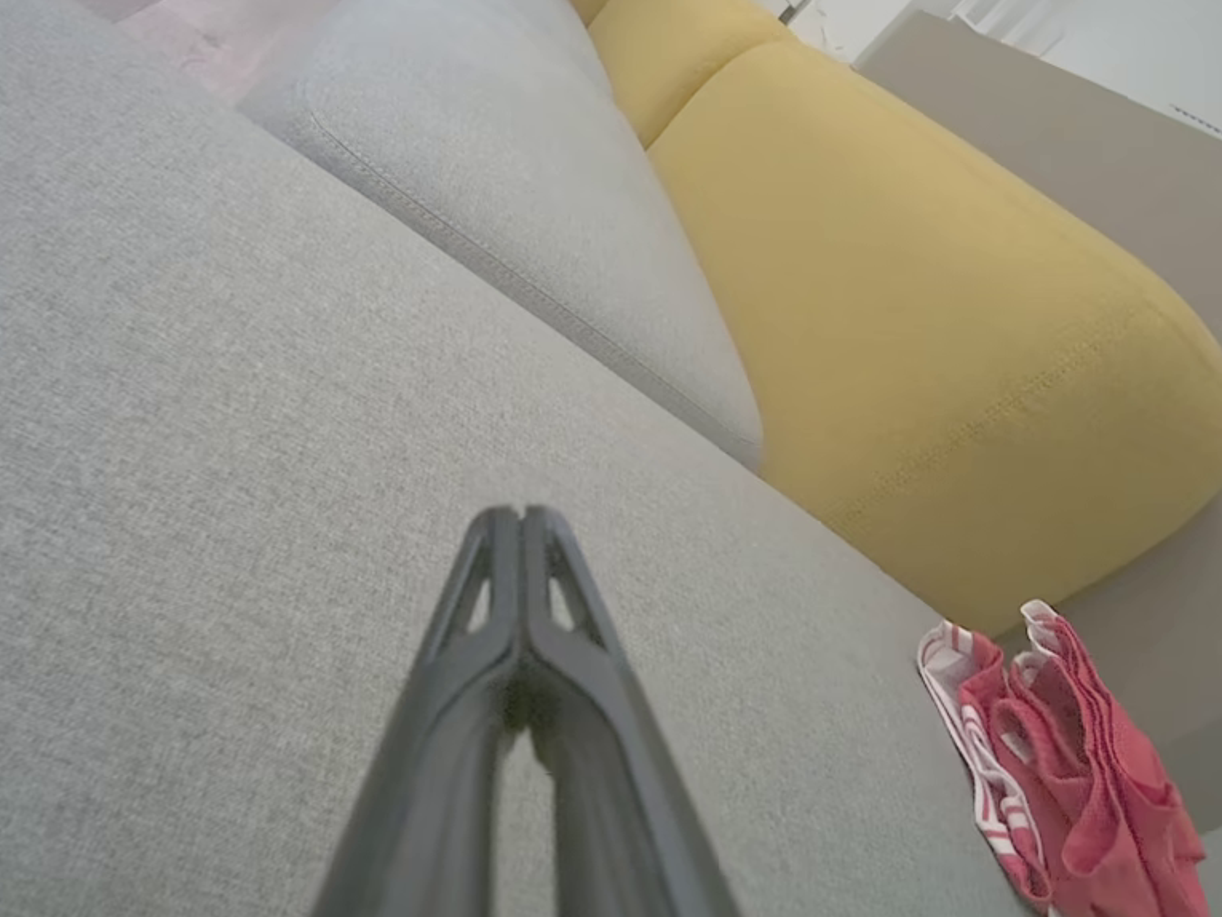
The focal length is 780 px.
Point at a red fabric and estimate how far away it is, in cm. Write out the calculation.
Position in the image: (1122, 849)
Edges: (1042, 842), (1171, 784)
Span in pixels = √((1171 - 1042)² + (842 - 784)²) = 141 px
Physical span ≈ 6.4 cm
Depth = focal length · physical span / span in pixels = 780 · 6.4 / 141 = 35.4 cm
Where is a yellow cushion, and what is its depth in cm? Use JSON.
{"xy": [1000, 398], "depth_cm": 66.9}
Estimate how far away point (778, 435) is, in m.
0.832
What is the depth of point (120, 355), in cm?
22.0
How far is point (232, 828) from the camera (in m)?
0.164
